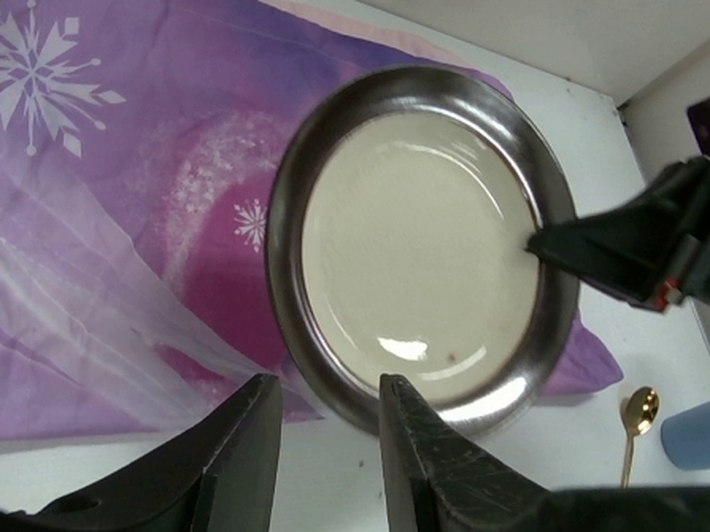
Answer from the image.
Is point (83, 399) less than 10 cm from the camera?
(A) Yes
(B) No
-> (B) No
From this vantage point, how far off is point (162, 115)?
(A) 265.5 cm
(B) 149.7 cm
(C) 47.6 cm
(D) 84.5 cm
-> (C) 47.6 cm
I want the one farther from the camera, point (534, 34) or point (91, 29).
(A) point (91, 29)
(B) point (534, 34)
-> (B) point (534, 34)
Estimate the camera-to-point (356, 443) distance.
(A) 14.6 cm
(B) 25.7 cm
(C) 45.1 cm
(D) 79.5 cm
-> (C) 45.1 cm
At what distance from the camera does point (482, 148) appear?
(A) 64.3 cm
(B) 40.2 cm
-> (B) 40.2 cm
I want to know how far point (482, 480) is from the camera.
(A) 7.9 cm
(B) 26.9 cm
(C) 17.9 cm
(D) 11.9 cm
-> (A) 7.9 cm
